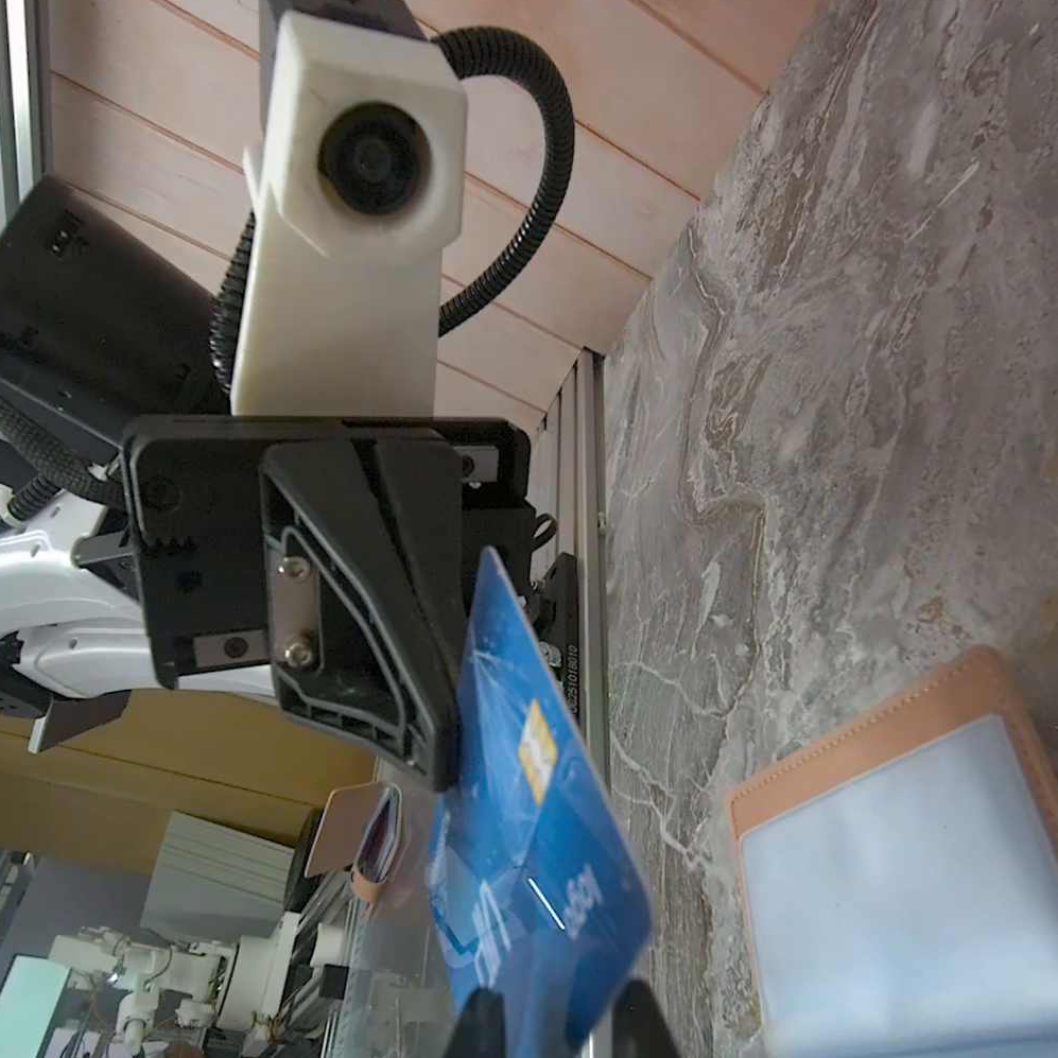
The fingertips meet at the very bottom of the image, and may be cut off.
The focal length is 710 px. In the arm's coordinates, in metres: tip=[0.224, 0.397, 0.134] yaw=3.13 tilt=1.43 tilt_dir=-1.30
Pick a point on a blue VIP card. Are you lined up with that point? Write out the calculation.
Blue VIP card: pixel (538, 897)
Spot straight below the gripper: (551, 1025)
Offset right in the picture ≈ 0.010 m
Offset up in the picture ≈ 0.011 m
Picture right, in the arm's axes = (cos(yaw), sin(yaw)) = (cos(3.13), sin(3.13)) = (-1.000, 0.012)
Picture up, in the arm's axes = (-sin(yaw), cos(yaw)) = (-0.012, -1.000)
Move = offset right × picture right + offset up × picture up = 0.010 × (-1.000, 0.012) + 0.011 × (-0.012, -1.000) = (-0.010, -0.011) m
Target = tip + move = (0.224, 0.397) + (-0.010, -0.011) = (0.214, 0.386) m
Distance to move = √((-0.010)² + (-0.011)²) = 0.015 m
Lined up (within 0.02 m)? 0.015 < 0.02, so yes
